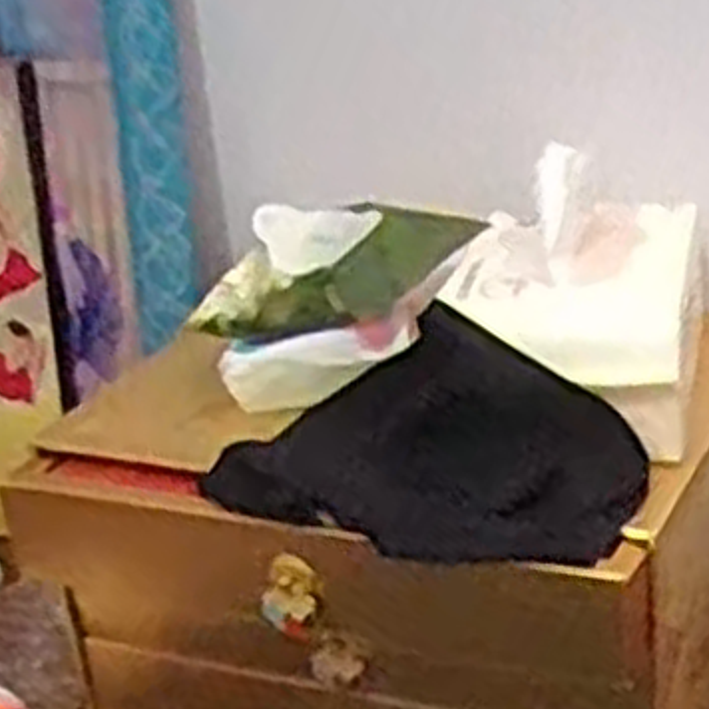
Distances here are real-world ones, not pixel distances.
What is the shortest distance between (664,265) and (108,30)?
0.36 metres

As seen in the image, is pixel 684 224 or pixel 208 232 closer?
pixel 684 224

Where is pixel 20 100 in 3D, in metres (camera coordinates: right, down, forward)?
(-0.190, -0.145, 0.884)

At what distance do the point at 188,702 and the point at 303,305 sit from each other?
21.2cm

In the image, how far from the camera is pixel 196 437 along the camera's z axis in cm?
72.5

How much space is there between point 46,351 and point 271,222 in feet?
0.81

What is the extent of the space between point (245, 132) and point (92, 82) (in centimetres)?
9.1

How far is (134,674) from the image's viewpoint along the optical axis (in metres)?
0.74

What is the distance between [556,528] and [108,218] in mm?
437

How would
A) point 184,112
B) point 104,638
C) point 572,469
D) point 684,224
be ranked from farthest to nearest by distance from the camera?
point 184,112 > point 104,638 > point 684,224 > point 572,469

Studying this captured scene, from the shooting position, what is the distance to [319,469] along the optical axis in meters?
0.64

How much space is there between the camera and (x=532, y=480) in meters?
0.58

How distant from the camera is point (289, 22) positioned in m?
0.89

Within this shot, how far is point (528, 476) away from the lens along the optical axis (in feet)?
1.93

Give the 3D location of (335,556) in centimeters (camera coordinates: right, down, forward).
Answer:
(-0.8, 8.4, 60.7)

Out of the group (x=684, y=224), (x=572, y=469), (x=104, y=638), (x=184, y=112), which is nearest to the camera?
(x=572, y=469)

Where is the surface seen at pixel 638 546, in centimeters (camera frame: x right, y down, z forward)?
(11.1, 7.5, 56.4)

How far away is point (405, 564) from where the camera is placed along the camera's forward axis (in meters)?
0.59

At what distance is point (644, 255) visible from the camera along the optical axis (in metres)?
0.64

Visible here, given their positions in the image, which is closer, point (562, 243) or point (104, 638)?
point (562, 243)

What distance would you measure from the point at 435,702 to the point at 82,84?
1.403 feet

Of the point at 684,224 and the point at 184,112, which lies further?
the point at 184,112

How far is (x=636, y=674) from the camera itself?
0.58 meters
